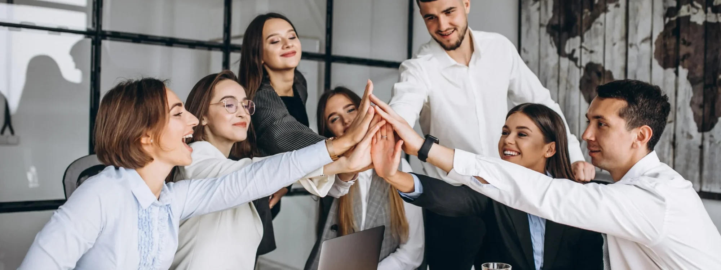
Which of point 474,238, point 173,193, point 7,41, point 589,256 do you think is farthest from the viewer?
point 7,41

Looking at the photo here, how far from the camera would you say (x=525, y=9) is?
3.94 metres

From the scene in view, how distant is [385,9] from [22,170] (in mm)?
2616

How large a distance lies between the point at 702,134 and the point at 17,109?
3526mm

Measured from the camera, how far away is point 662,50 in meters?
3.08

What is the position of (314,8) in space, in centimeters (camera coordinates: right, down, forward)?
(-32, -88, 391)

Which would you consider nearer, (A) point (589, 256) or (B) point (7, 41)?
(A) point (589, 256)

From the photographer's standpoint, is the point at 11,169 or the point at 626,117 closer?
the point at 626,117

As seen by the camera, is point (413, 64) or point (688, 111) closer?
point (413, 64)

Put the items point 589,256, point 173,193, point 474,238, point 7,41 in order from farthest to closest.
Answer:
1. point 7,41
2. point 474,238
3. point 589,256
4. point 173,193

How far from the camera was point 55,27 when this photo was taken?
298 centimetres

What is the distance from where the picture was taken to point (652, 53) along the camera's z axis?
3.13 meters

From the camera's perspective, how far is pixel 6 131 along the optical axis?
2.88 meters

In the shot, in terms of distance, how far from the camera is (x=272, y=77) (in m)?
2.29

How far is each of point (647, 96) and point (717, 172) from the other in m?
1.53

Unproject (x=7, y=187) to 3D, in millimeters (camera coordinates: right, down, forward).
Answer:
(-1805, 270, 2887)

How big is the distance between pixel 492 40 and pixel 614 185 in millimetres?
1249

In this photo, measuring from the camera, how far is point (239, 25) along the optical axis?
11.7 ft

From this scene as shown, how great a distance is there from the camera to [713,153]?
9.44ft

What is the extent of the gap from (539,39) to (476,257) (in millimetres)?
2165

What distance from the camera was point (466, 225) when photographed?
2.33 m

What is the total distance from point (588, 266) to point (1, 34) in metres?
2.90

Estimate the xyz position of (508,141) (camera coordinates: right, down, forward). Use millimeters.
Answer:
(579, 25, 2215)
